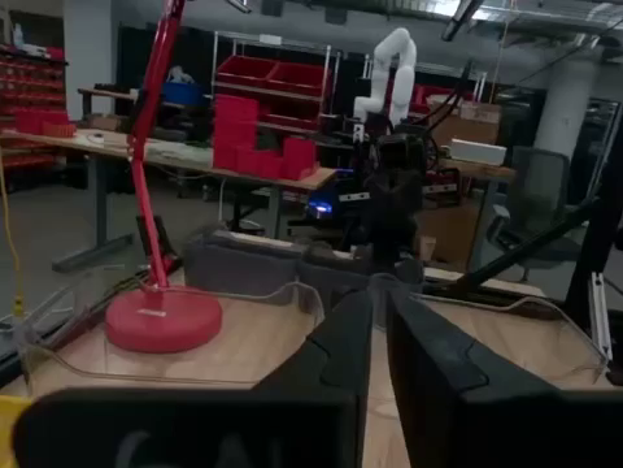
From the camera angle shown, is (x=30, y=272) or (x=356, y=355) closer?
(x=356, y=355)

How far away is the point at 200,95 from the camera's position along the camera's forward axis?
3.683m

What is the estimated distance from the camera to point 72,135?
2.501 m

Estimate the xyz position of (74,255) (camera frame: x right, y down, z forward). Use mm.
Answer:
(-1448, 133, 2692)

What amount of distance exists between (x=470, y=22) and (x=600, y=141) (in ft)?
5.983

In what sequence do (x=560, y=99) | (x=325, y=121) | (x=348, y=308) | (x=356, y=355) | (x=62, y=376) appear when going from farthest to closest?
(x=560, y=99)
(x=325, y=121)
(x=62, y=376)
(x=348, y=308)
(x=356, y=355)

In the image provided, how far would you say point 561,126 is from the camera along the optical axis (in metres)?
4.129

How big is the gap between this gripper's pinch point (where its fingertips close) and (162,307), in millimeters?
522

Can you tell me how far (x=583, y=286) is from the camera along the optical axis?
28.83 inches

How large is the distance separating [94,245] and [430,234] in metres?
2.223

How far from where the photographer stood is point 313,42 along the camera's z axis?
14.058ft

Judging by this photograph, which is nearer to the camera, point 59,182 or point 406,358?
point 406,358

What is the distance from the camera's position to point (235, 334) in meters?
0.583

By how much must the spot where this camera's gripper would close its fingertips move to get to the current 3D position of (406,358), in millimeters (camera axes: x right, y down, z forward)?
(0, 5, -25)

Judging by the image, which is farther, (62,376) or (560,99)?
(560,99)

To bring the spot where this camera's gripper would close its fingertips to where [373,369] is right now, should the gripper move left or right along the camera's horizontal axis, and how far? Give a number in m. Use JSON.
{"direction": "right", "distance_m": 0.061}

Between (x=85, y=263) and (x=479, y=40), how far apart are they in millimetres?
4116

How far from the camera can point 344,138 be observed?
119.76 inches

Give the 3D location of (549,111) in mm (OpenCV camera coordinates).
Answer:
(2469, -1272, 4153)

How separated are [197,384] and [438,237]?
2.277 metres

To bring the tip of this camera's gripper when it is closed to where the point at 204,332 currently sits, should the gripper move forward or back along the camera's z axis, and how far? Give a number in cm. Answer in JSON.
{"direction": "forward", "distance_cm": 44.6}

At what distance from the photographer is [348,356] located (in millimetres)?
68

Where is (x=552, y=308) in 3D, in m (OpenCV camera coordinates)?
(0.455, 0.141, 0.754)

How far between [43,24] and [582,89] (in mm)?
5383

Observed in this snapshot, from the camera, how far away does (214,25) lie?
4.230 m

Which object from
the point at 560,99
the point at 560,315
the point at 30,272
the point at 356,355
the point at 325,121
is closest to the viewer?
the point at 356,355

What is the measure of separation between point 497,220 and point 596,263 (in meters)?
2.043
